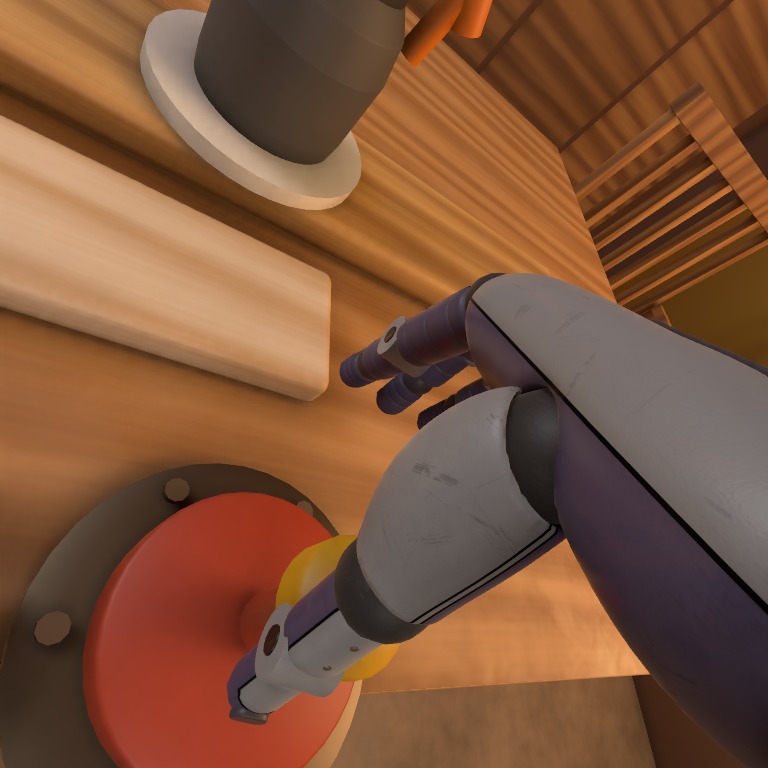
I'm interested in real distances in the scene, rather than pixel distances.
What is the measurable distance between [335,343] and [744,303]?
190.8cm

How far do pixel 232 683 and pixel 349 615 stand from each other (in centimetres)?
5.9

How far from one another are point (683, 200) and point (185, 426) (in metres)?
2.454

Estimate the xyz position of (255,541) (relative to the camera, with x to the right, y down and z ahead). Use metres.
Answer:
(-0.059, 0.073, 0.220)

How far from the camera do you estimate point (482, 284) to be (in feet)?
0.446

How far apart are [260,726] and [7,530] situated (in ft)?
0.451

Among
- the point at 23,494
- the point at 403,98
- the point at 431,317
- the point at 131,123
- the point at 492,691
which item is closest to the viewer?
the point at 431,317

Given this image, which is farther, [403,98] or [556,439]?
[403,98]

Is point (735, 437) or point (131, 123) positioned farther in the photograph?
point (131, 123)

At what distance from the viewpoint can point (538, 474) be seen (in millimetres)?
78

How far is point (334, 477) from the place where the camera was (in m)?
0.327

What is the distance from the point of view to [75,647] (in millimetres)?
192

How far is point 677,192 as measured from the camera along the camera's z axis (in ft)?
3.808

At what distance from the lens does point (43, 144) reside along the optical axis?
270 mm

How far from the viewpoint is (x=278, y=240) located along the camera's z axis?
398 millimetres

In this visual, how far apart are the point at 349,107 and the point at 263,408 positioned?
0.738ft

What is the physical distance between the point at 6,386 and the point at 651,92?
7.317 feet

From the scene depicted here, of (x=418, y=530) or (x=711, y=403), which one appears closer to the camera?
(x=711, y=403)

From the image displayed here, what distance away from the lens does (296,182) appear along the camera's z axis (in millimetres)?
366

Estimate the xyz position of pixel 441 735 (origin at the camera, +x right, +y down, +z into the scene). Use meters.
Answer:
(0.139, 0.849, 1.149)

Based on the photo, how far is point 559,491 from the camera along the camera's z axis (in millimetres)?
72

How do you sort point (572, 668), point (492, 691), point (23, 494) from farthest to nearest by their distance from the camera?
point (492, 691) > point (572, 668) > point (23, 494)

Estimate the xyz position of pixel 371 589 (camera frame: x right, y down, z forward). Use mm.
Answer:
(-3, 43, 100)
